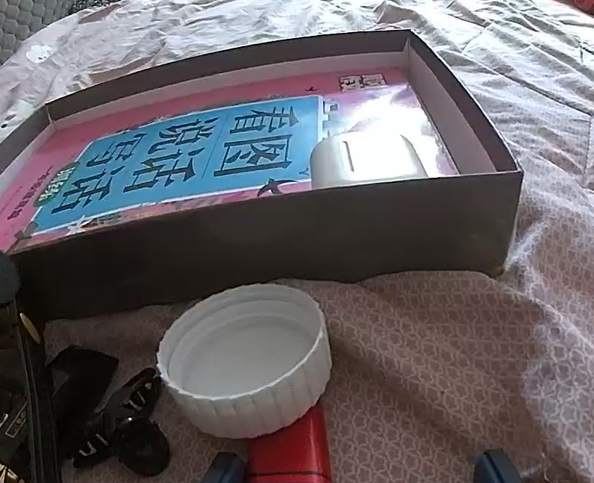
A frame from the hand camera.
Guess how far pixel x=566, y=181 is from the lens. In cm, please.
Somewhere near 18.4 centimeters.

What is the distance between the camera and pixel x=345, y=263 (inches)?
Looks like 6.2 inches.

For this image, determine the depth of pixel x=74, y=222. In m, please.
Depth: 0.222 meters.

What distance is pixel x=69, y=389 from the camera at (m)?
0.142 meters or so.

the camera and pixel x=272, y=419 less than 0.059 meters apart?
nope

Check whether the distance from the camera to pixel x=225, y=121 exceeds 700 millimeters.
nope

